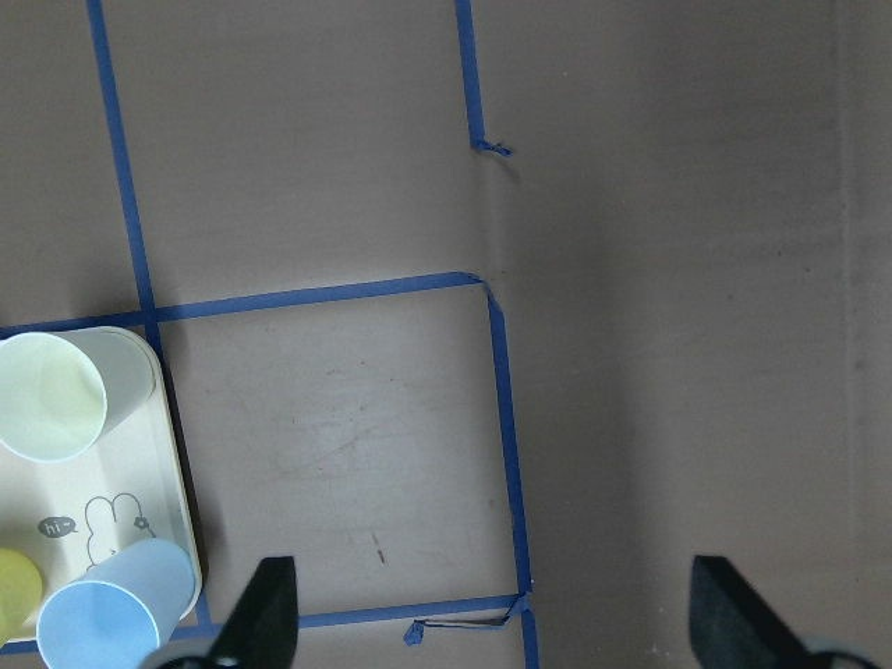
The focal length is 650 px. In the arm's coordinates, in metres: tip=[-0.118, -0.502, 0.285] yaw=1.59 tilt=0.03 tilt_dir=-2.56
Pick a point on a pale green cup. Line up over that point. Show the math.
Pale green cup: at (49, 397)
Going straight down, the gripper lands at: (476, 381)
Offset right in the picture: about -0.302 m
Offset up in the picture: about -0.005 m
Picture right, in the arm's axes = (cos(yaw), sin(yaw)) = (cos(1.59), sin(1.59)) = (-0.019, 1.000)
Picture up, in the arm's axes = (-sin(yaw), cos(yaw)) = (-1.000, -0.019)
Move = offset right * picture right + offset up * picture up = -0.302 * (-0.019, 1.000) + (-0.005) * (-1.000, -0.019) = (0.011, -0.302) m
Target = tip + move = (-0.118, -0.502) + (0.011, -0.302) = (-0.107, -0.804) m
Distance to move = sqrt(0.011^2 + (-0.302)^2) = 0.302 m
Already lined up (within 0.02 m)? 0.302 >= 0.02, so no
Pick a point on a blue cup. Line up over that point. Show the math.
Blue cup: at (105, 627)
Going straight down, the gripper lands at: (476, 381)
Offset right in the picture: about -0.260 m
Offset up in the picture: about -0.163 m
Picture right, in the arm's axes = (cos(yaw), sin(yaw)) = (cos(1.59), sin(1.59)) = (-0.019, 1.000)
Picture up, in the arm's axes = (-sin(yaw), cos(yaw)) = (-1.000, -0.019)
Move = offset right * picture right + offset up * picture up = -0.260 * (-0.019, 1.000) + (-0.163) * (-1.000, -0.019) = (0.168, -0.257) m
Target = tip + move = (-0.118, -0.502) + (0.168, -0.257) = (0.050, -0.759) m
Distance to move = sqrt(0.168^2 + (-0.257)^2) = 0.307 m
Already lined up (within 0.02 m)? 0.307 >= 0.02, so no
